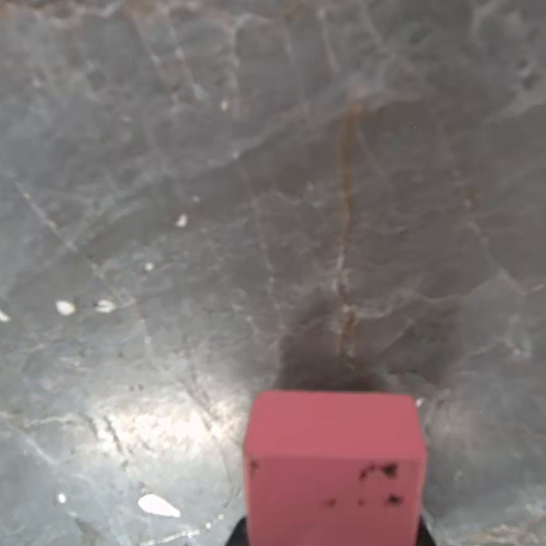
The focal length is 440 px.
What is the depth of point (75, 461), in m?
0.094
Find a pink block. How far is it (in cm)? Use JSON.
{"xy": [333, 449], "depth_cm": 6.9}
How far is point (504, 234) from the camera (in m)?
0.076
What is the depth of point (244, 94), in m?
0.069
